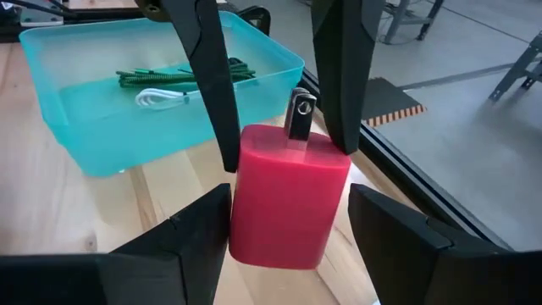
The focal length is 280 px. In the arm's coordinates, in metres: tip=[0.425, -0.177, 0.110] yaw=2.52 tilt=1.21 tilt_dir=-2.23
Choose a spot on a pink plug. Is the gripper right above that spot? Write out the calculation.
Pink plug: pixel (292, 172)
Going straight down, the gripper lands at: (295, 198)
Error right in the image ≈ -0.006 m
Error up in the image ≈ -0.013 m, after correcting for the viewing angle (in raw pixels, the point is above the landing spot)
Image right, in the arm's axes = (cos(yaw), sin(yaw)) = (cos(2.52), sin(2.52)) = (-0.813, 0.582)
Image up, in the arm's axes = (-sin(yaw), cos(yaw)) = (-0.582, -0.813)
Move = error right · image right + error up · image up = -0.006 · (-0.813, 0.582) + (-0.013) · (-0.582, -0.813) = (0.012, 0.007) m
Target = tip + move = (0.425, -0.177) + (0.012, 0.007) = (0.437, -0.170) m
Length of the move = √(0.012² + 0.007²) = 0.014 m
Lined up (within 0.02 m)? 0.014 < 0.02, so yes
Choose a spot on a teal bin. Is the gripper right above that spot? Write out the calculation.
Teal bin: pixel (115, 135)
Going straight down, the gripper lands at: (295, 198)
Error right in the image ≈ -0.133 m
Error up in the image ≈ 0.112 m
Image right, in the arm's axes = (cos(yaw), sin(yaw)) = (cos(2.52), sin(2.52)) = (-0.813, 0.582)
Image up, in the arm's axes = (-sin(yaw), cos(yaw)) = (-0.582, -0.813)
Move = error right · image right + error up · image up = -0.133 · (-0.813, 0.582) + 0.112 · (-0.582, -0.813) = (0.043, -0.168) m
Target = tip + move = (0.425, -0.177) + (0.043, -0.168) = (0.468, -0.345) m
Length of the move = √(0.043² + (-0.168)²) = 0.173 m
Lined up (within 0.02 m)? 0.173 ≥ 0.02, so no
